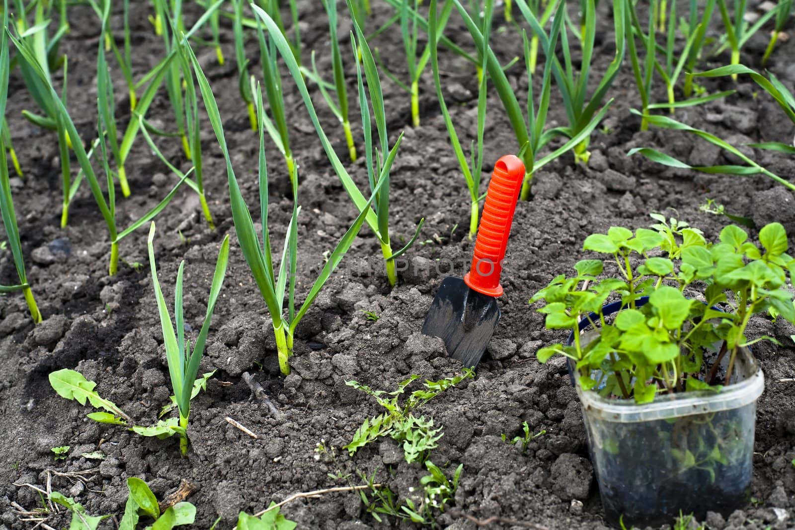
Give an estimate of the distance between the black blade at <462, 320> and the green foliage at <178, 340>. 25 centimetres.
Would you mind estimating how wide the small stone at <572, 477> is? 4 centimetres.
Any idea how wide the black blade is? 7 centimetres.
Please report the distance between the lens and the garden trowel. 98 centimetres.
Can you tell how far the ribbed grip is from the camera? 95 centimetres.
